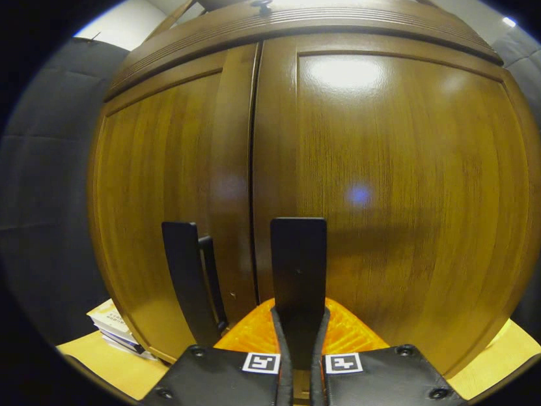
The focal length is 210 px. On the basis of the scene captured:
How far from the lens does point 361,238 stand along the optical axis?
0.13 meters

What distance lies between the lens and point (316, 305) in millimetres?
103

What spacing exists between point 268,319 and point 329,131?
0.14 m

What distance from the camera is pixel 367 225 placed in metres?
0.13

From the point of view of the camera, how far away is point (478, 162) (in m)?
0.09

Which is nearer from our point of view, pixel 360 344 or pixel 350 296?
pixel 360 344

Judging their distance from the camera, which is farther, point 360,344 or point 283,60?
point 283,60

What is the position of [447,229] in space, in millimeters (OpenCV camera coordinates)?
(124, 21, 107)

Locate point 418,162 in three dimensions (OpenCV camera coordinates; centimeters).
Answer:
(9.9, -3.2, 11.3)

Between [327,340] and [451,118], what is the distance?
183 millimetres

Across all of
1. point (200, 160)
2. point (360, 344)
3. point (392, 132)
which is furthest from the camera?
point (200, 160)

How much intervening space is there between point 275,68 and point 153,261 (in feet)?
0.77

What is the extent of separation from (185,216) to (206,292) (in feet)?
0.26

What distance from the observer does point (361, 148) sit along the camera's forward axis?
126 mm

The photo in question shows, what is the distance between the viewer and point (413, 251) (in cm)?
11.8

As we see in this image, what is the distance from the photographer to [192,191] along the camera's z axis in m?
0.17

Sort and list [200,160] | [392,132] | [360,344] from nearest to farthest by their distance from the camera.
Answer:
1. [360,344]
2. [392,132]
3. [200,160]

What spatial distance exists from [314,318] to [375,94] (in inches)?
6.79

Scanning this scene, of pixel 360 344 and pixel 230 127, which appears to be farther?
pixel 230 127

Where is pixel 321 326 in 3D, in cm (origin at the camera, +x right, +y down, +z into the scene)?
(2.4, 7.2, 8.7)

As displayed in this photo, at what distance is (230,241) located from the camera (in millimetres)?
154

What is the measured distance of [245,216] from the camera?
0.15 m

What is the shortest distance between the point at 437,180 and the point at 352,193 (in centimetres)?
6.4
